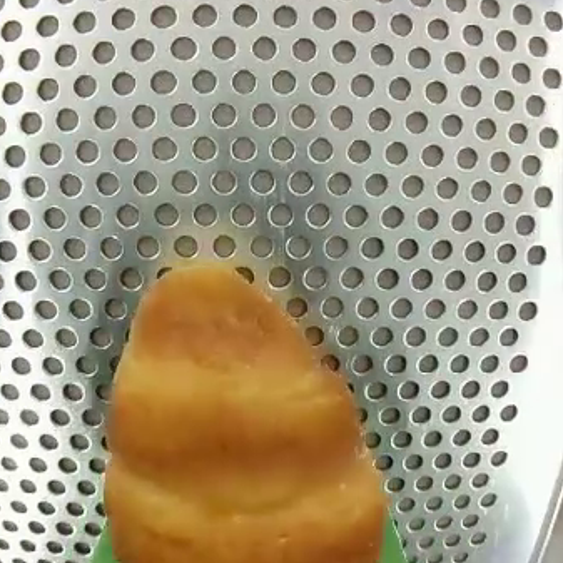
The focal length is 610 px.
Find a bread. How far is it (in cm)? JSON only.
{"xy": [243, 488], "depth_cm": 9.8}
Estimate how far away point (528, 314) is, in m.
0.137
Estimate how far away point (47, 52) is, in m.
0.110
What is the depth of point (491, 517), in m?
0.159
